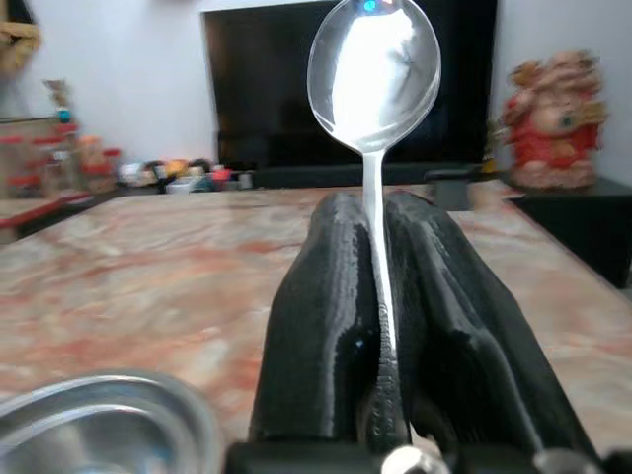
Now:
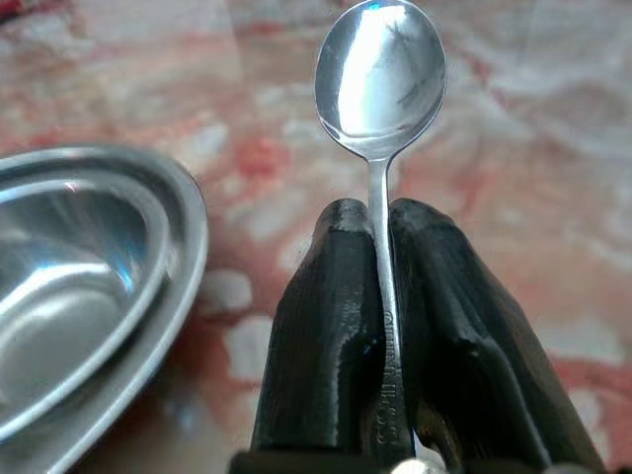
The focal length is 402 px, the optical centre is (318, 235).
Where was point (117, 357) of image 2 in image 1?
out of view
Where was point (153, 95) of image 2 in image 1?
[169, 307]
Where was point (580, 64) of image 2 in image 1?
hidden
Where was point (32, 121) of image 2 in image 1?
[67, 329]
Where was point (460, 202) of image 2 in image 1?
hidden
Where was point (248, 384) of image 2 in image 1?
out of view
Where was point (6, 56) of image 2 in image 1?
[48, 263]
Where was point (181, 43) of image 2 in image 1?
[193, 257]
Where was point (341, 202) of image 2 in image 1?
on the gripper
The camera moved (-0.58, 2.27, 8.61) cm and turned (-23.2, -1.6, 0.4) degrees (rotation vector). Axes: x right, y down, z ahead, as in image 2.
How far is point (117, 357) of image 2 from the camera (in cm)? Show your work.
Match in image 1: out of view, so can't triangulate
Estimated depth ~ 10.9 cm
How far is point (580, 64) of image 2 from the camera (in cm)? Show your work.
Match in image 1: hidden, so can't triangulate
Estimated depth ~ 30.4 cm
